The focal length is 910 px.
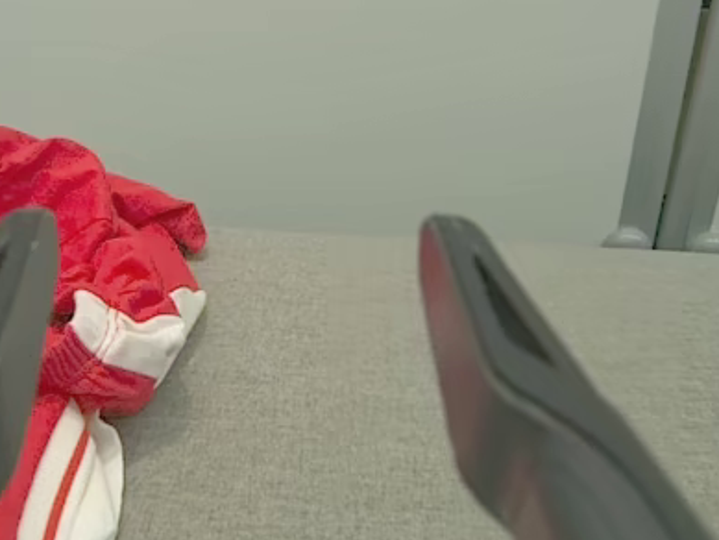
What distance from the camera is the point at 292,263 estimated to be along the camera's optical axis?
46.9cm

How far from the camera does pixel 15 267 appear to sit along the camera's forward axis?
8.8 cm

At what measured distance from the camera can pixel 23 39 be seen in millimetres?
744

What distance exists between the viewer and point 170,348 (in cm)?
32.7

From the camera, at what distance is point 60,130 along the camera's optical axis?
779mm

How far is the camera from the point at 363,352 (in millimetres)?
392

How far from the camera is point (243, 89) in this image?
2.509 ft

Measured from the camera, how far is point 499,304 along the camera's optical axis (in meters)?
0.095

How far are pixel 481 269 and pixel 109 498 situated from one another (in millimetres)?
237

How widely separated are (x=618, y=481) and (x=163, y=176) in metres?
0.761

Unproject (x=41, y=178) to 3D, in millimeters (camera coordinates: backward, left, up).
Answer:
(-395, 144, 42)

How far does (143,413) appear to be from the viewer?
0.347m

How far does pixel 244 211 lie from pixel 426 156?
0.555 ft

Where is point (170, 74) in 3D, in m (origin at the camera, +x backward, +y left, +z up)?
(-0.758, 0.161, 0.170)

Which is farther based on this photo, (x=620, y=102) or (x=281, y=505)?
(x=620, y=102)

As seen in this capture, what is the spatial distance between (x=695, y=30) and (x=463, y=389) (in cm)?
73.6

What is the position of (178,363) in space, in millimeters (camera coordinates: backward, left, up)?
(-376, 75, -39)

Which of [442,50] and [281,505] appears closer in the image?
[281,505]

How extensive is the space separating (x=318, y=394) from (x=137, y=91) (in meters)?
0.486

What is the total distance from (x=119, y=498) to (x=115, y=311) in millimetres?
64
